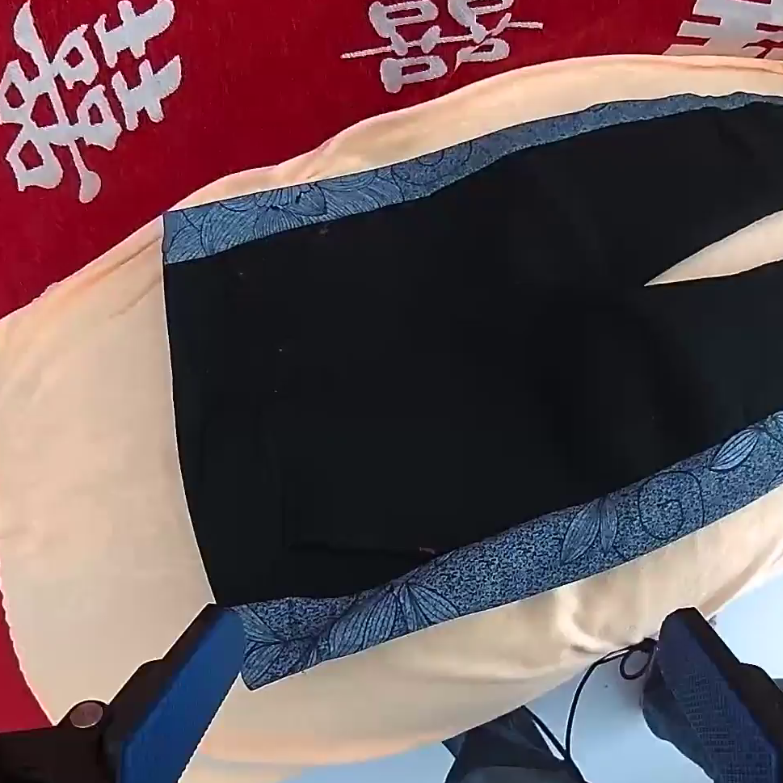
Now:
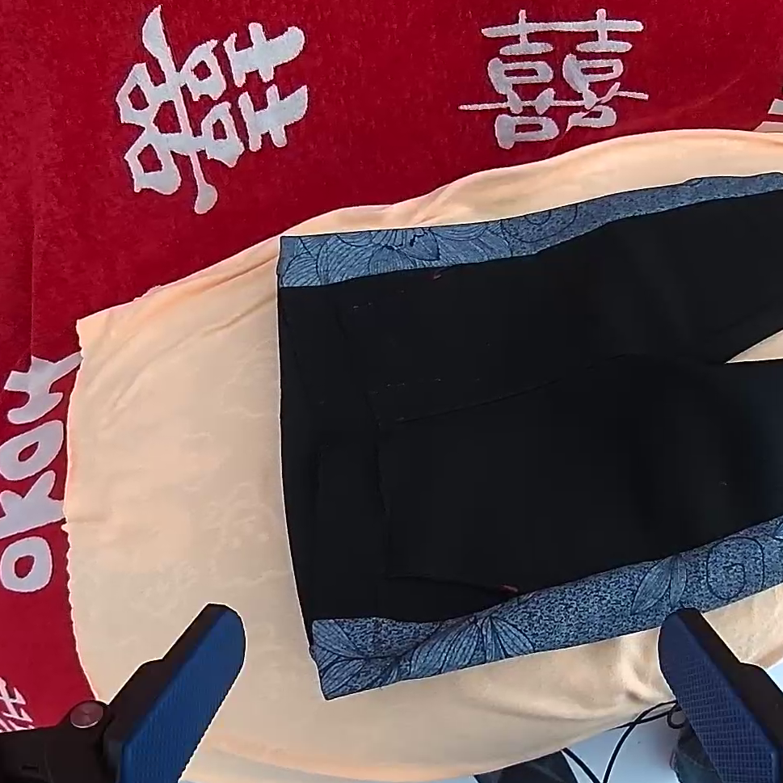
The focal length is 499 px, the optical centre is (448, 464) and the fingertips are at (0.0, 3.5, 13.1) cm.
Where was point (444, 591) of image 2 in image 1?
[360, 561]
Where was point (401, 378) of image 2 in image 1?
[290, 341]
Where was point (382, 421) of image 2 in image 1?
[274, 388]
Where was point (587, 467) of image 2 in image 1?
[497, 411]
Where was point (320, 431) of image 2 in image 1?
[211, 407]
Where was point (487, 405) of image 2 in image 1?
[383, 357]
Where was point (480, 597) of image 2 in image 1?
[397, 564]
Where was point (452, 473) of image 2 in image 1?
[352, 434]
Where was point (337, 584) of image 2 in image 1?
[242, 566]
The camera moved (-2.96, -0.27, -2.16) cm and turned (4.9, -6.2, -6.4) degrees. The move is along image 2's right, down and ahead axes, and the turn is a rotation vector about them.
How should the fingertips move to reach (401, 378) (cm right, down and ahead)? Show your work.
Match in image 1: (290, 341)
Lens distortion: too large to triangulate
Estimated depth ≈ 37.3 cm
Right of the camera = (x - centre x) · depth / focal length = (401 - 448) · 37.3 / 499 = -3.5 cm
Down from the camera = (y - centre y) · depth / focal length = (378 - 464) · 37.3 / 499 = -6.4 cm
From the fingertips = (right, down, depth) - fingertips = (-3.5, -6.4, 37.3) - (0.0, 3.5, 13.1) = (-3.5, -9.9, 24.2) cm
Would closing now pinch that exact spot? no
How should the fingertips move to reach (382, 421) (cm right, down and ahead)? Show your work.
Match in image 1: (274, 388)
Lens distortion: too large to triangulate
Estimated depth ≈ 35.9 cm
Right of the camera = (x - centre x) · depth / focal length = (382 - 448) · 35.9 / 499 = -4.7 cm
Down from the camera = (y - centre y) · depth / focal length = (421 - 464) · 35.9 / 499 = -3.1 cm
From the fingertips = (right, down, depth) - fingertips = (-4.7, -3.1, 35.9) - (0.0, 3.5, 13.1) = (-4.7, -6.6, 22.8) cm
Would closing now pinch that exact spot? no
